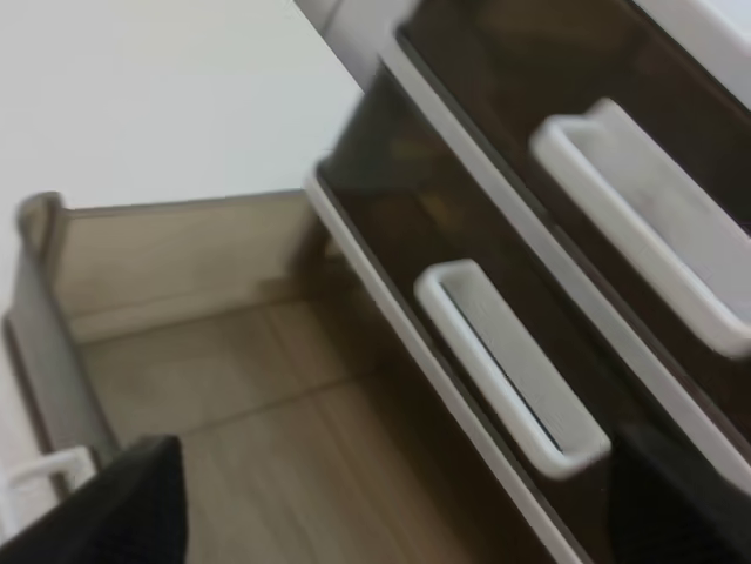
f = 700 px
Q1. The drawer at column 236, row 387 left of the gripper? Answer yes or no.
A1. Yes

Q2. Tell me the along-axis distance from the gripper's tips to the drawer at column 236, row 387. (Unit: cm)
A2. Roughly 26.0 cm

